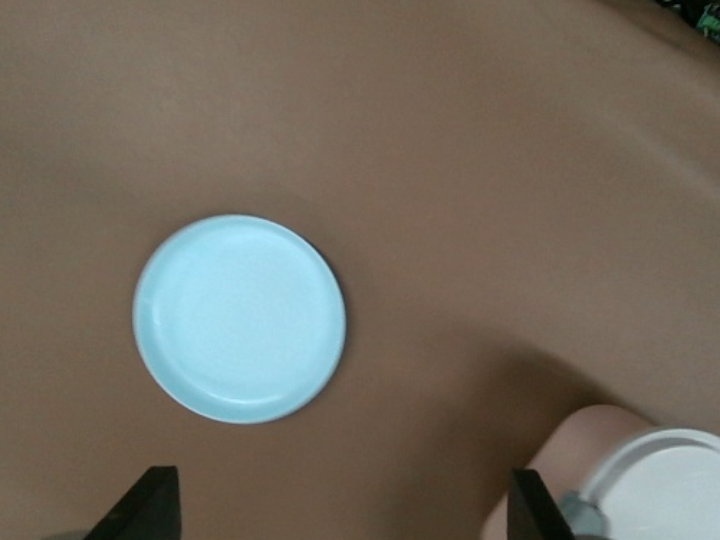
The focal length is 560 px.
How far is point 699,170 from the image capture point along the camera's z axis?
488 millimetres

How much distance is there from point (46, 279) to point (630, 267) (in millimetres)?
532

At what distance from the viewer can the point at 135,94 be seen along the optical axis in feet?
1.639

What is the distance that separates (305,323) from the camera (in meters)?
0.505

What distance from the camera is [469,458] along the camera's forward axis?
0.517 metres

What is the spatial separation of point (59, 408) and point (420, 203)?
1.267ft

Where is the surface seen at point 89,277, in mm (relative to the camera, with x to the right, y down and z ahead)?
(-246, 8, 513)

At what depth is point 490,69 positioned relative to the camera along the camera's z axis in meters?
0.489

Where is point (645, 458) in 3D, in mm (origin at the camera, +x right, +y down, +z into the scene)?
(188, 124, 354)

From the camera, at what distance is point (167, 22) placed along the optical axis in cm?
49.4

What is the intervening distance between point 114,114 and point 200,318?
7.69 inches

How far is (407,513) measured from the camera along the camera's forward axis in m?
0.523

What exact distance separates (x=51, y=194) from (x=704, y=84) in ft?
1.925

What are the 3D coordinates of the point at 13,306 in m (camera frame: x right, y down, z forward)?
(-0.317, 0.034, 0.517)

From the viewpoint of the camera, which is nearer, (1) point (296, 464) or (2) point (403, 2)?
(2) point (403, 2)

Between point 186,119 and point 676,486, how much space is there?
1.569ft

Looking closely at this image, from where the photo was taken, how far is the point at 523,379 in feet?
1.672

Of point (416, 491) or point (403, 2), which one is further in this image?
point (416, 491)

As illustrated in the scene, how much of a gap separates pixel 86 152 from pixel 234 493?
1.118 ft

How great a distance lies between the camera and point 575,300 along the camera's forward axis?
50.3 centimetres
